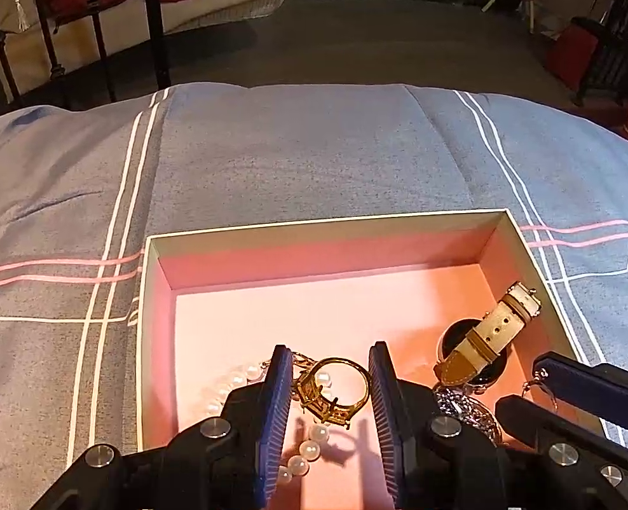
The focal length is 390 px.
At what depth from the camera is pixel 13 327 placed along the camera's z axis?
0.202 meters

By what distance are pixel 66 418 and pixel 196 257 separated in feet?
0.404

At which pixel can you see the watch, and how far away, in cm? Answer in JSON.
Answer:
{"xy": [492, 336], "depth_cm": 15.9}

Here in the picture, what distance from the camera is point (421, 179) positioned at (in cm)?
28.8

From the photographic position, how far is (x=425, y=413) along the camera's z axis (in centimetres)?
8.5

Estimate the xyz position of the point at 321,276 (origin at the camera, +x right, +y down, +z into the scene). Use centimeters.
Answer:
(0.4, 1.2, 22.9)

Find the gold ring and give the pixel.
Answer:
(333, 390)

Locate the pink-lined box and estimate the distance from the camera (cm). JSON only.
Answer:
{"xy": [333, 224], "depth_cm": 19.4}

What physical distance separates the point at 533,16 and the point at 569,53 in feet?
3.081

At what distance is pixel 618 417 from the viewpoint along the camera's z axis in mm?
95

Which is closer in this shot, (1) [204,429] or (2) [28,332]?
(1) [204,429]

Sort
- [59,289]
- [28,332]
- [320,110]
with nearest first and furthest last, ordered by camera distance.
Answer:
[28,332] → [59,289] → [320,110]

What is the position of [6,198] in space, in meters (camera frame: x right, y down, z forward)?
(-0.277, -0.050, 0.267)

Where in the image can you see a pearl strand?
[298, 456]

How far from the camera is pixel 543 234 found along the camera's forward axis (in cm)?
26.1

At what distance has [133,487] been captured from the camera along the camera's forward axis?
6.7 cm

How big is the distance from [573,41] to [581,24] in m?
0.117

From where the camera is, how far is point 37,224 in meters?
0.253

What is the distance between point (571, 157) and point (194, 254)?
35.2 cm

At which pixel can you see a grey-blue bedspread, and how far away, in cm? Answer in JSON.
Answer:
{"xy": [301, 158], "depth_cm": 29.3}

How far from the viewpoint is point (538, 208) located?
27.8cm

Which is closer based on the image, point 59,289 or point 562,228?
point 59,289
